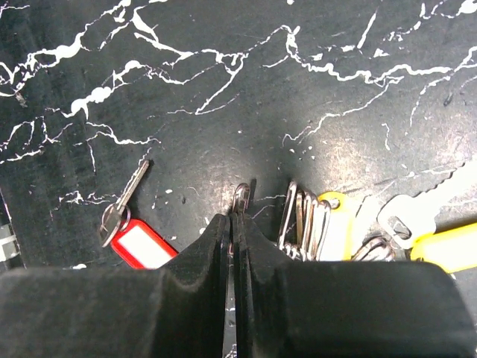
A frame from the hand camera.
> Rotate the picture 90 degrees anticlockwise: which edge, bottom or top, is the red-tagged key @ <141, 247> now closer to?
Bottom
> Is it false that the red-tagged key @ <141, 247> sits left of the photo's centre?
No
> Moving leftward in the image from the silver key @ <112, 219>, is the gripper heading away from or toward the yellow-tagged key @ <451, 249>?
Away from
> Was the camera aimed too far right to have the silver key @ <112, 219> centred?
Yes
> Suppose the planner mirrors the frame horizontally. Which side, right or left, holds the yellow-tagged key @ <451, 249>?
Left
